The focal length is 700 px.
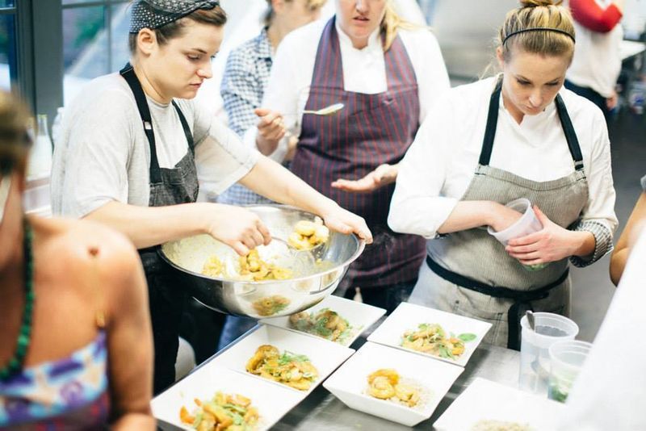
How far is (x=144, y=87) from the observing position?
184 centimetres

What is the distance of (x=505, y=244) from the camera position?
6.76 feet

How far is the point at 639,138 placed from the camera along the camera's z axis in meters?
3.35

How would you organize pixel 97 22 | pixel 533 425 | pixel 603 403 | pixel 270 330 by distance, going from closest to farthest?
pixel 603 403 → pixel 533 425 → pixel 270 330 → pixel 97 22

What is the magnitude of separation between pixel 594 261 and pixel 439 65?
0.97 metres

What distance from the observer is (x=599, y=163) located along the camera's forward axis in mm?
2150

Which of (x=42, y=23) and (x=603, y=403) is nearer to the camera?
(x=603, y=403)

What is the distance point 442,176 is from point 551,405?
84 centimetres

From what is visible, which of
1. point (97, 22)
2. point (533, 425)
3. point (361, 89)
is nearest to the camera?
point (533, 425)

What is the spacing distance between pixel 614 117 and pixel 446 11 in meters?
1.04

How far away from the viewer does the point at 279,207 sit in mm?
2145

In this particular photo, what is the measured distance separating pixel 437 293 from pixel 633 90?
5.69 feet

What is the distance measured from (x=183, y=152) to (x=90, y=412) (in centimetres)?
102

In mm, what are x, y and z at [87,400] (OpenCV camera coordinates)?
(-353, 278, 1056)

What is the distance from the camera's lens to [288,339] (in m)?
1.87

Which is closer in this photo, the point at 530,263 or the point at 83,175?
the point at 83,175

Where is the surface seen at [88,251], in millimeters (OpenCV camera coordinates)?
(-362, 55, 1086)

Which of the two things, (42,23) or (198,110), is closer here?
(198,110)

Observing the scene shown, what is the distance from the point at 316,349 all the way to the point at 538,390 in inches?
21.7

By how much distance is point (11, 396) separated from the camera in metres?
1.01

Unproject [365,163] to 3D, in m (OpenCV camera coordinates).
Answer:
(0.16, -0.20, 2.69)

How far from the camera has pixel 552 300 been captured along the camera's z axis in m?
2.24

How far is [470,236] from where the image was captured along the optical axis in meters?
2.19
